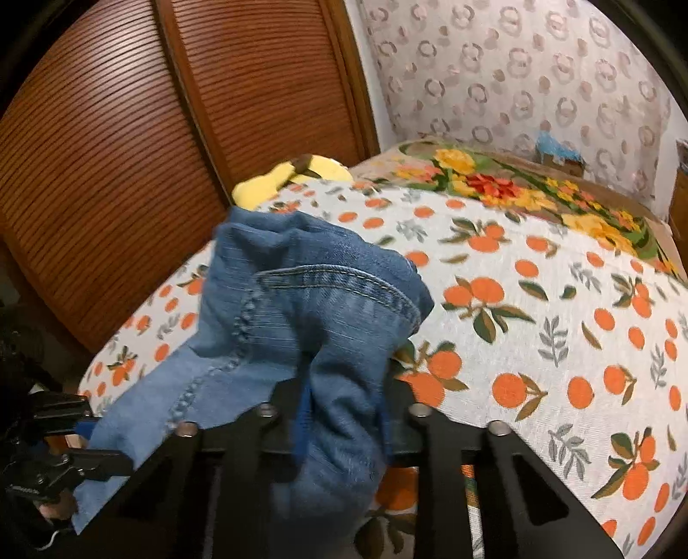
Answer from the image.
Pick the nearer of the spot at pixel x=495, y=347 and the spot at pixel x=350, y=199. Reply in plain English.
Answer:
The spot at pixel x=495, y=347 is in front.
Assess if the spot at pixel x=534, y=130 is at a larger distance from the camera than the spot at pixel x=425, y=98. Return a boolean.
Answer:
false
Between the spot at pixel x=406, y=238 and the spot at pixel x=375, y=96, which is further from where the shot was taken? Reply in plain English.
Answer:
The spot at pixel x=375, y=96 is deeper.
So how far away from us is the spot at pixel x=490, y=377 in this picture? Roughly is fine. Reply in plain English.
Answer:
Around 161 millimetres.
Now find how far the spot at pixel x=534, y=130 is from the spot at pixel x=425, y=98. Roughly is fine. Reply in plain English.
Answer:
About 816 millimetres.
